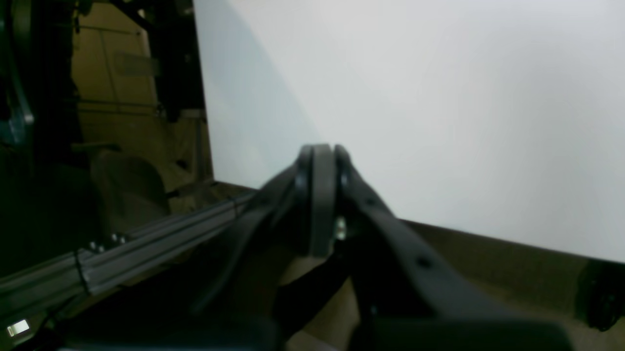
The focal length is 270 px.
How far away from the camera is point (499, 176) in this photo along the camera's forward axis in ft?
0.472

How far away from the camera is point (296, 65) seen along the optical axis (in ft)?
0.669

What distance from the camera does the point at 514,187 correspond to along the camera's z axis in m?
0.141

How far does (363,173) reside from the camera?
0.191 m

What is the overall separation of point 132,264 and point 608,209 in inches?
23.24

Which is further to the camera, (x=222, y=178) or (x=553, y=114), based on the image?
(x=222, y=178)

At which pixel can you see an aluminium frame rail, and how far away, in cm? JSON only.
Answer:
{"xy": [147, 244], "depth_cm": 48.1}

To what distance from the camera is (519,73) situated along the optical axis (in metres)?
0.129

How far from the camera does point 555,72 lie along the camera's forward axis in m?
0.122

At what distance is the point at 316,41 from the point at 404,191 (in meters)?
0.123

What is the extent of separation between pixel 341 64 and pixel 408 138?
0.227ft

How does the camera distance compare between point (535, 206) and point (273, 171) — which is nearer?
point (535, 206)

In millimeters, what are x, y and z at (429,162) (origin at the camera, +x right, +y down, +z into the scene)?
(69, -10, 163)

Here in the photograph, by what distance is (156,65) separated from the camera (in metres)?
0.892

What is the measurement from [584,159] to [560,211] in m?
0.028

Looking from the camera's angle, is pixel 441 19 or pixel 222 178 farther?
pixel 222 178

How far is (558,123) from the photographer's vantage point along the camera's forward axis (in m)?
0.125

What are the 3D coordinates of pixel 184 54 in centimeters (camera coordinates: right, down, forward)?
(-44.4, -41.5, 88.2)
